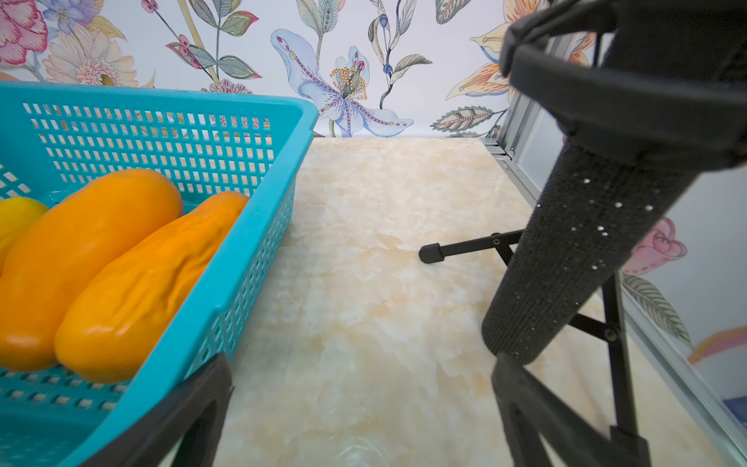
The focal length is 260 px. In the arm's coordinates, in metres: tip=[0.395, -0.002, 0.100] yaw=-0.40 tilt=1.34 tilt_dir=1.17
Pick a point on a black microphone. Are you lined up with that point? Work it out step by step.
Black microphone: at (565, 262)
Where the gripper would land if lowered vertically: (362, 441)
Offset right in the picture ≈ 0.098 m
Offset up in the picture ≈ 0.048 m
Picture right, in the arm's axes = (cos(yaw), sin(yaw)) = (cos(-0.40), sin(-0.40)) = (0.921, -0.389)
Picture up, in the arm's axes = (-sin(yaw), cos(yaw)) = (0.389, 0.921)
Move = offset right * picture right + offset up * picture up = 0.098 * (0.921, -0.389) + 0.048 * (0.389, 0.921) = (0.109, 0.006) m
Goal = tip + move = (0.395, -0.002) + (0.109, 0.006) = (0.504, 0.004) m
Distance to move = sqrt(0.109^2 + 0.006^2) = 0.109 m
Lined up (within 0.02 m)? 0.109 >= 0.02, so no
